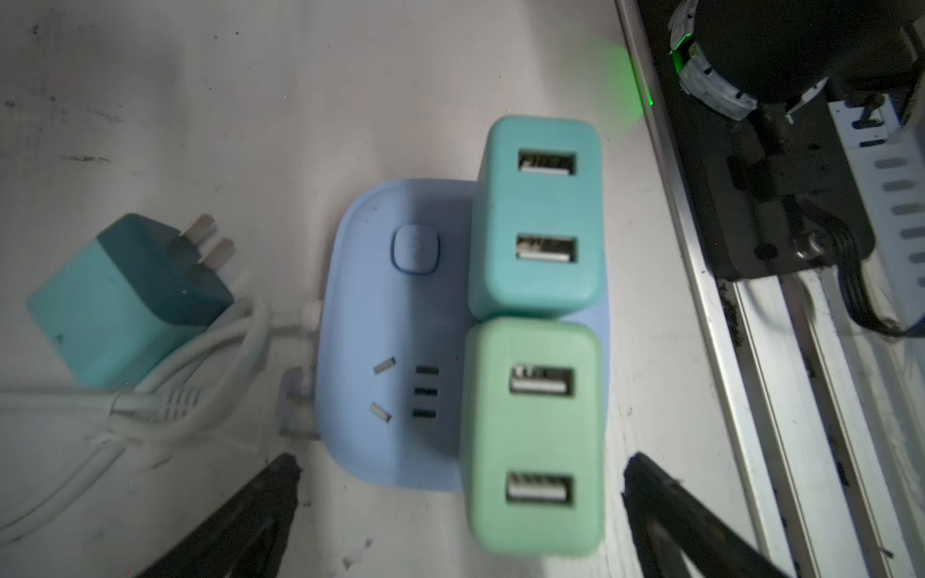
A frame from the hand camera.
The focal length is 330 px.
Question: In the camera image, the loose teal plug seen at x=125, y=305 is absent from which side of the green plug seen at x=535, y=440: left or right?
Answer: right

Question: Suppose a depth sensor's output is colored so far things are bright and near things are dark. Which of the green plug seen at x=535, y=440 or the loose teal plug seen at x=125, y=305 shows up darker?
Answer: the green plug

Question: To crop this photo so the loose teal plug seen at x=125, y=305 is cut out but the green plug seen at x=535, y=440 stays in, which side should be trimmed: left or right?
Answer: left

